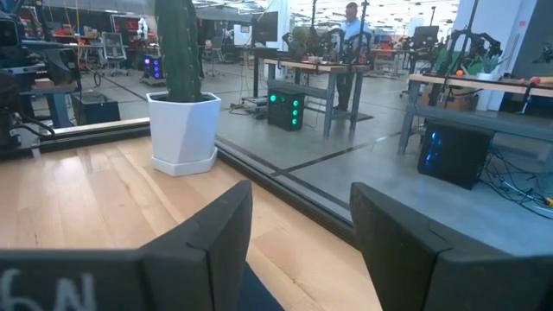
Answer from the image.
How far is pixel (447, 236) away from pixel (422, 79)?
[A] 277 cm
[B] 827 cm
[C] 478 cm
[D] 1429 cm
[A]
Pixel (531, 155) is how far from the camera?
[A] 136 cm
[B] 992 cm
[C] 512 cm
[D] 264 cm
[D]
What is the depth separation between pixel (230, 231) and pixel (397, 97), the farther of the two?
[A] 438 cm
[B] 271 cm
[A]
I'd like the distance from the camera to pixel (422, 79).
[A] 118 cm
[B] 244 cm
[B]
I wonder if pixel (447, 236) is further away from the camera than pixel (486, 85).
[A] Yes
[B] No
[B]
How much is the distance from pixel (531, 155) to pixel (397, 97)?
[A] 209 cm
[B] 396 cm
[A]
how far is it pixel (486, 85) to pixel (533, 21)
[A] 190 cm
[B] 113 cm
[A]
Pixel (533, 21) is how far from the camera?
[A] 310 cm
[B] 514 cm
[A]
